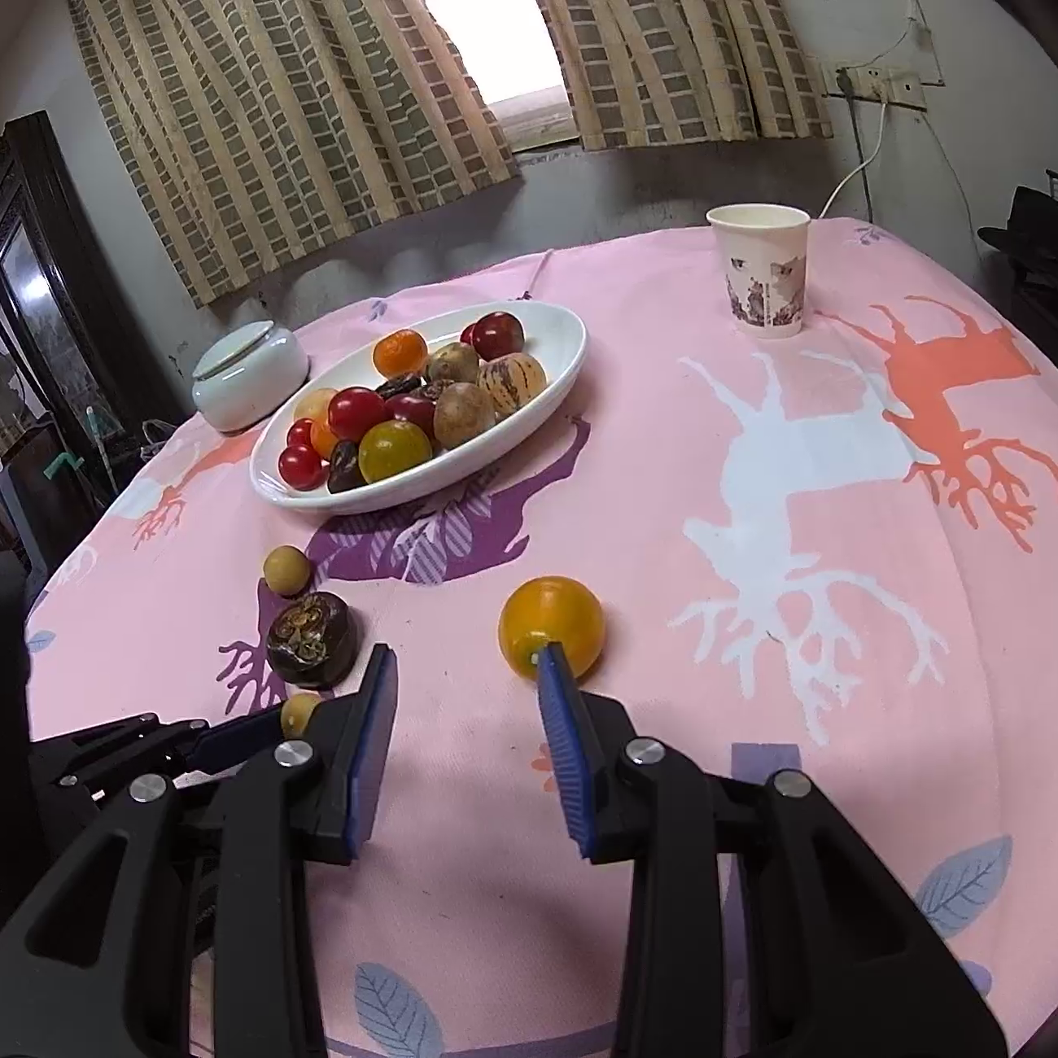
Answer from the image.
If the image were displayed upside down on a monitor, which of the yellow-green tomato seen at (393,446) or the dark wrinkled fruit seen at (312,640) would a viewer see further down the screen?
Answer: The yellow-green tomato.
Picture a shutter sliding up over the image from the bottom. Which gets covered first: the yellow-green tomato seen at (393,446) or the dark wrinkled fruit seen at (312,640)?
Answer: The dark wrinkled fruit.
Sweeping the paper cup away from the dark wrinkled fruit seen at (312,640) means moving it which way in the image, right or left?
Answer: Right.
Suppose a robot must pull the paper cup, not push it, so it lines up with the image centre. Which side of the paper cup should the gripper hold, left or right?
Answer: Left.
